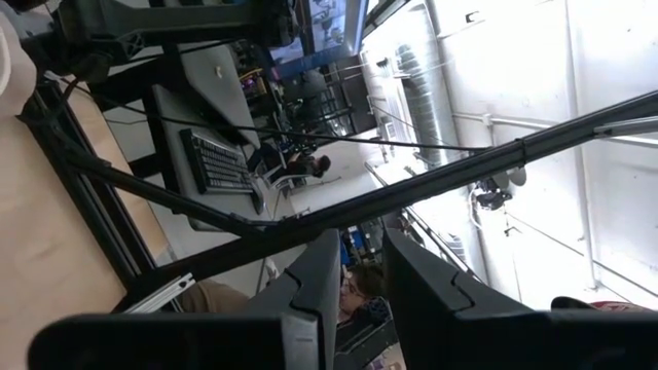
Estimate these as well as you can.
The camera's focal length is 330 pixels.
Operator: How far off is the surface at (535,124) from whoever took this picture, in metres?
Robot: 3.27
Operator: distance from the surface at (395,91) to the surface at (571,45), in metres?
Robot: 2.62
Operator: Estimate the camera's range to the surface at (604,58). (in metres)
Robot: 2.40
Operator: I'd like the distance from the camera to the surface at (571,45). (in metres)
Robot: 2.61
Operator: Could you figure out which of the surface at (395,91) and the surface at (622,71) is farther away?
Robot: surface at (395,91)
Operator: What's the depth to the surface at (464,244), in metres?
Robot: 4.64
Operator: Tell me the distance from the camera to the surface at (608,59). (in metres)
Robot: 2.37
